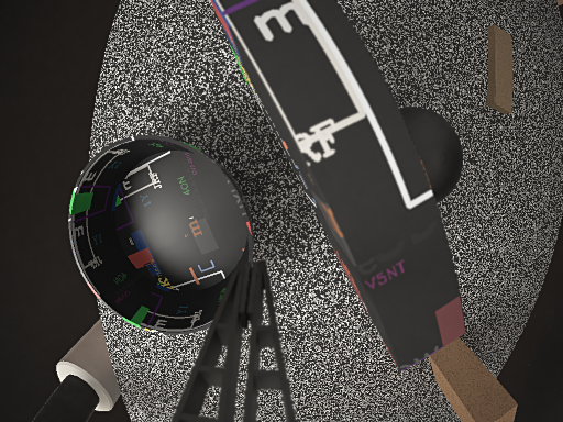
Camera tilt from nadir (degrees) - 11 degrees
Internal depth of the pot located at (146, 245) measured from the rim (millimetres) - 50 mm
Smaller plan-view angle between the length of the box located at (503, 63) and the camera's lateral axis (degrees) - 79 degrees
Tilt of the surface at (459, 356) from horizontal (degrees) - 90 degrees
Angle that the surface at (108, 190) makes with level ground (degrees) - 81 degrees
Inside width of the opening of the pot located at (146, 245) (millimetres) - 125 mm
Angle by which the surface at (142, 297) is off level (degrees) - 82 degrees
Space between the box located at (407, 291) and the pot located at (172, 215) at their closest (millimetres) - 33 mm
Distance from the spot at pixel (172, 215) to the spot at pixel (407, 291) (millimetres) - 170 mm
